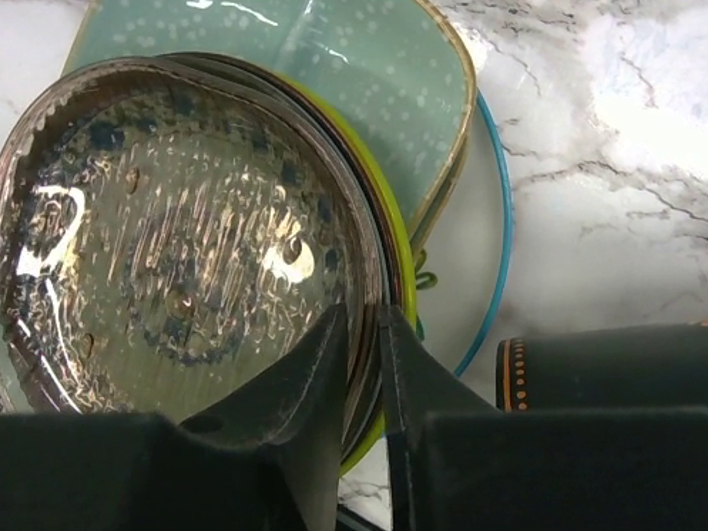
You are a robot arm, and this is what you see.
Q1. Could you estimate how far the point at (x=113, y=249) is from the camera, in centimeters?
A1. 19.5 centimeters.

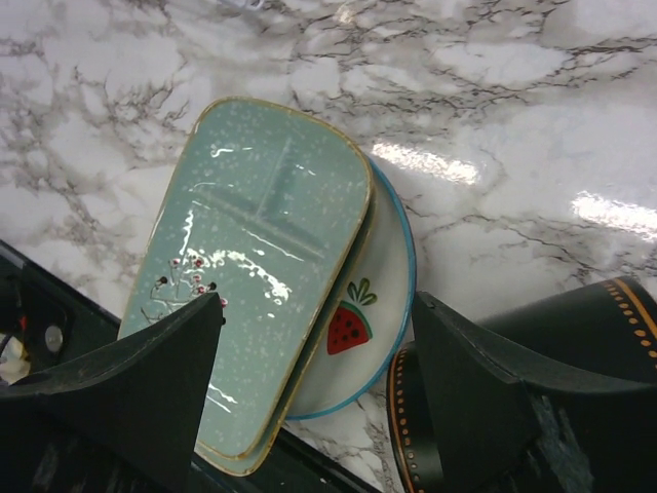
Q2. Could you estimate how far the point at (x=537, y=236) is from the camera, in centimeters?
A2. 23.3 centimeters.

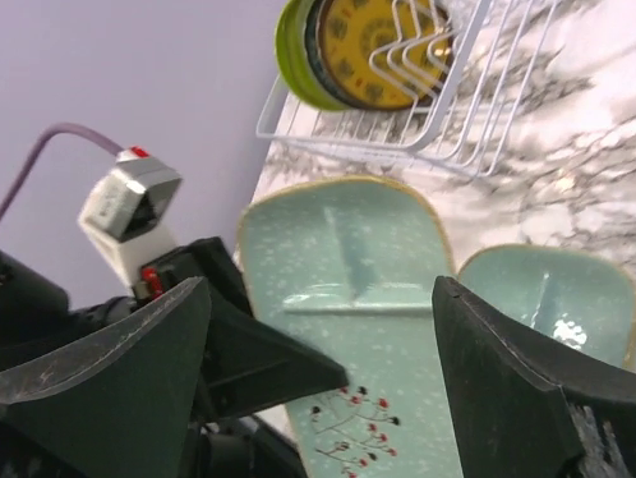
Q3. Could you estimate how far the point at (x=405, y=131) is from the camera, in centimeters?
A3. 56.2 centimeters.

